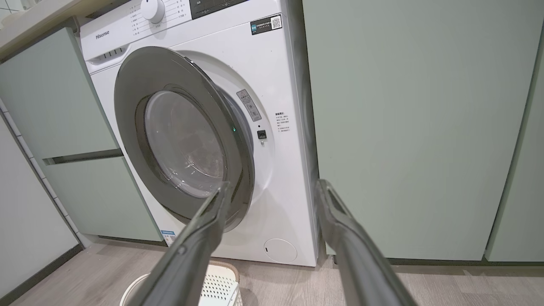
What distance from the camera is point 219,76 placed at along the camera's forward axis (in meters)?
0.510

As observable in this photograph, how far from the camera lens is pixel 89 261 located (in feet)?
3.099

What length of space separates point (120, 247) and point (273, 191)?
3.058ft

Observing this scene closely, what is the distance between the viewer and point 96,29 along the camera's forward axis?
1.793 ft

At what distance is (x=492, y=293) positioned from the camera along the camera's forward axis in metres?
0.508

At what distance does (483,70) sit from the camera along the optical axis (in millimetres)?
371

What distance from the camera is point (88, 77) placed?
2.011 feet

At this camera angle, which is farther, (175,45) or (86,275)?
(86,275)

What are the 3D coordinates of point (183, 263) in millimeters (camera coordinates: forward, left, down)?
(62, 27, 33)

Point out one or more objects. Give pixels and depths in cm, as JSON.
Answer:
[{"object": "washing machine door", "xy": [128, 106], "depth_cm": 57.5}]

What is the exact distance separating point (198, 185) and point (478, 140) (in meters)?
0.724

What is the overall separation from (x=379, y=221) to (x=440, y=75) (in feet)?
1.206

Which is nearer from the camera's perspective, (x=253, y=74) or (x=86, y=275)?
(x=253, y=74)

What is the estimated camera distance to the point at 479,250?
20.06 inches

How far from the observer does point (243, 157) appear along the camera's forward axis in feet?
1.494

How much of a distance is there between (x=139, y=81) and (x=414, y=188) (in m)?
0.735

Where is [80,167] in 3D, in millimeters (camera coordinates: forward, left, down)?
(791, 757, 55)

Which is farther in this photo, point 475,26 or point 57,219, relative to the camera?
point 57,219
